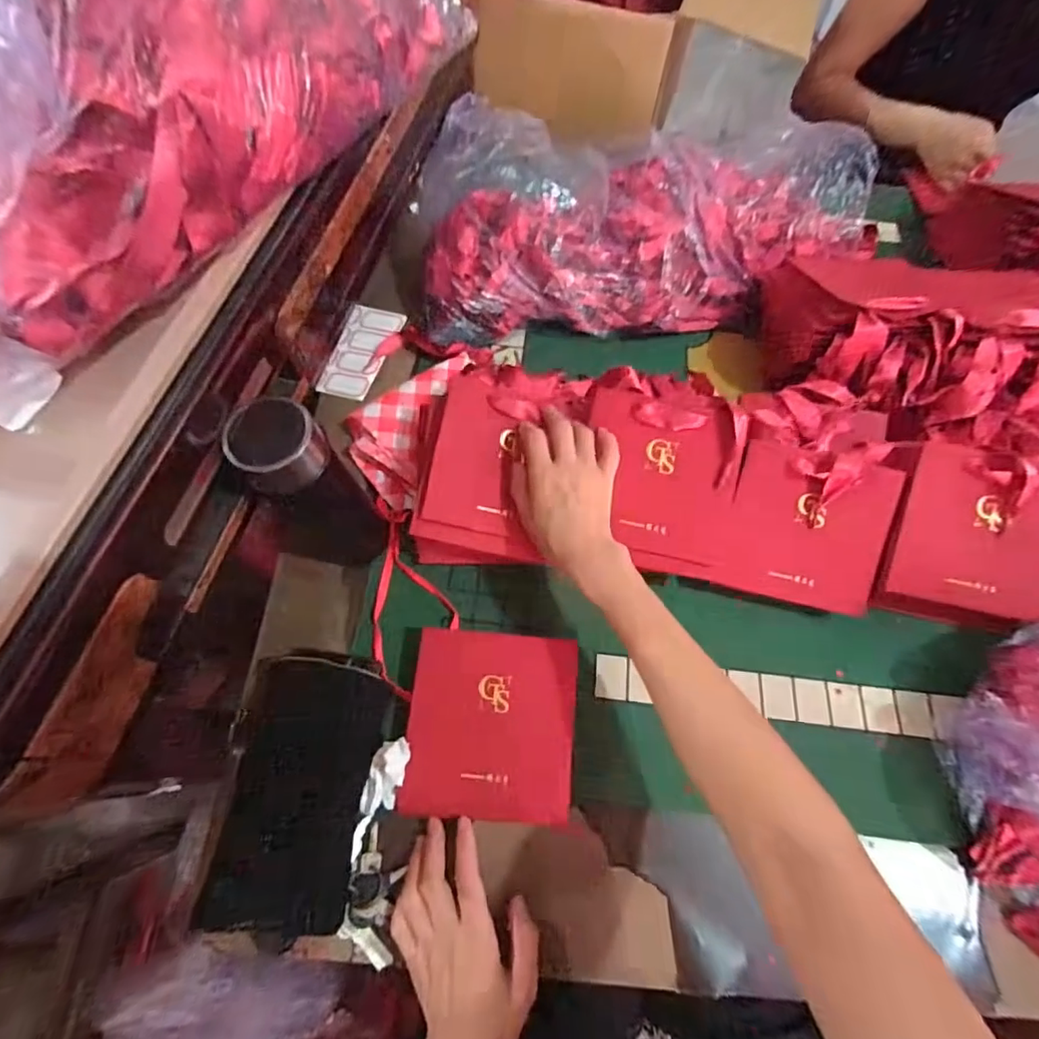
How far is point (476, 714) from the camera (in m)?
0.446
